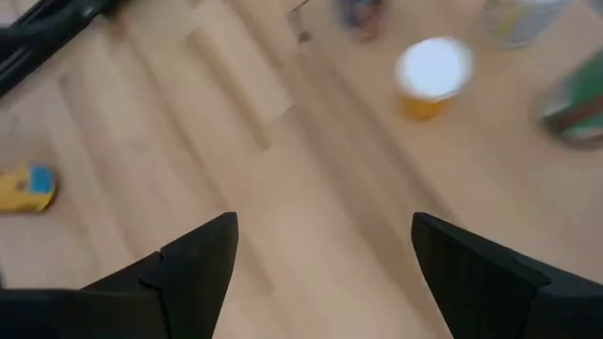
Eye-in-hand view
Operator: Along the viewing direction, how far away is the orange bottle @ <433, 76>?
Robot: Roughly 217 millimetres from the viewpoint.
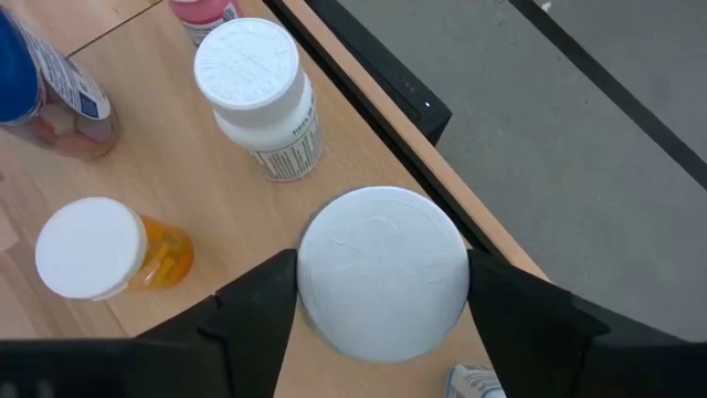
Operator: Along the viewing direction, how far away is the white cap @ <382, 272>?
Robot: Roughly 94 millimetres from the viewpoint.
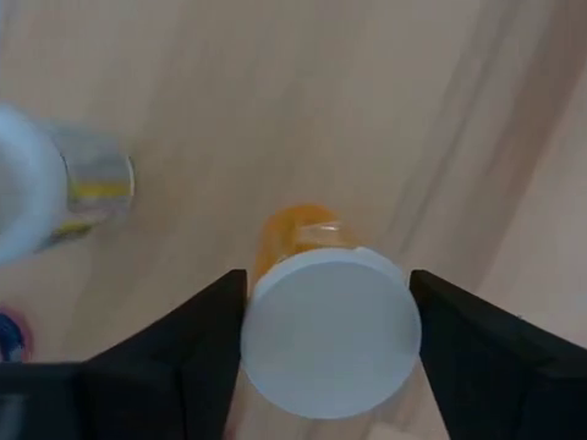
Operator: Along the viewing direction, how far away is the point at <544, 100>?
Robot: Roughly 220 millimetres from the viewpoint.
